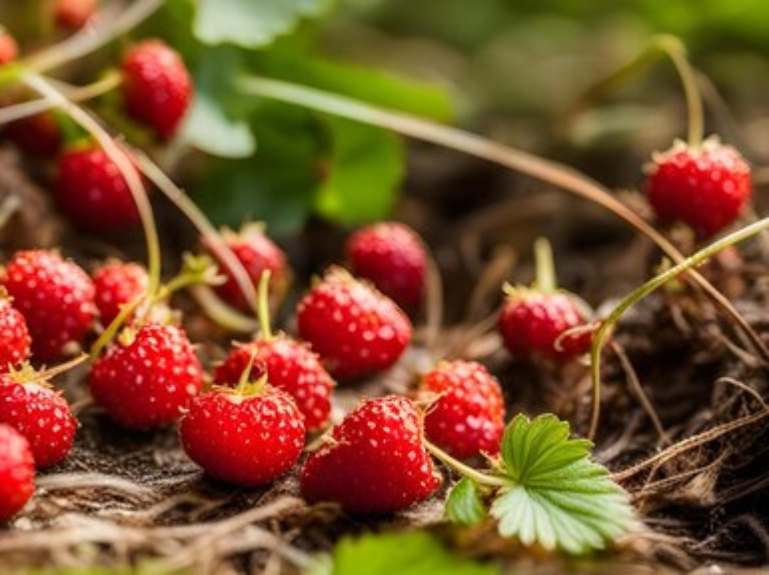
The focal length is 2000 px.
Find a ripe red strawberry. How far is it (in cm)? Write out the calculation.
Pixel: (372, 460)
Endpoints: (304, 494), (420, 436)
Size in pixels = √((420 - 304)² + (494 - 436)²) = 130 px
Physical size ≈ 1.6 cm
Depth = focal length × physical size / size in pixels = 2000 × 1.6 / 130 = 24.6 cm
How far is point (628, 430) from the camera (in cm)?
28.4
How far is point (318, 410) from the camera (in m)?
0.276
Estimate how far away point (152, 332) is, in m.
0.274
